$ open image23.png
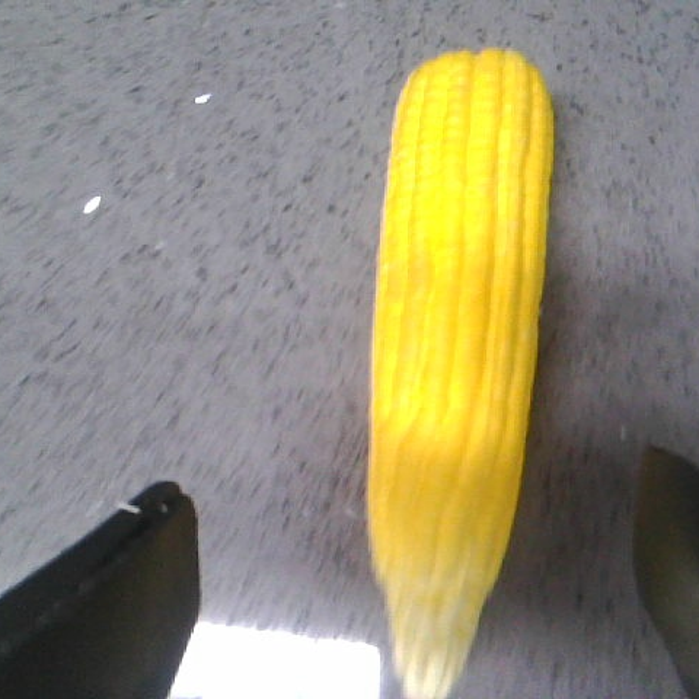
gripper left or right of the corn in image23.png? Left.
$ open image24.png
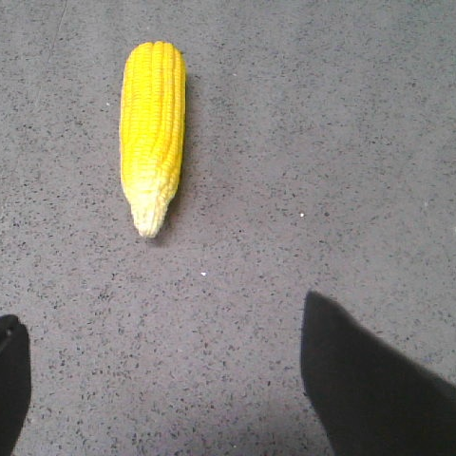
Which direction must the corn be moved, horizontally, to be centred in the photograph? Right.
